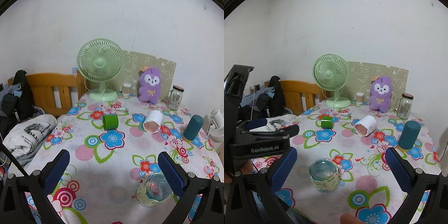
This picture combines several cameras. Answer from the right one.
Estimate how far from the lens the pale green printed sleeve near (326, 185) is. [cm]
Around 18.9 centimetres
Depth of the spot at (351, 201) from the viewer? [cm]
Around 18.1 centimetres
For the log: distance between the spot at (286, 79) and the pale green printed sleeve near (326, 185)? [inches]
Around 42.9 inches
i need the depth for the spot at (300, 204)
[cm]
Around 16.7 centimetres
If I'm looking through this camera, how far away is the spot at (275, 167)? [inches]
Around 2.7 inches
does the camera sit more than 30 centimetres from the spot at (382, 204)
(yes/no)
No
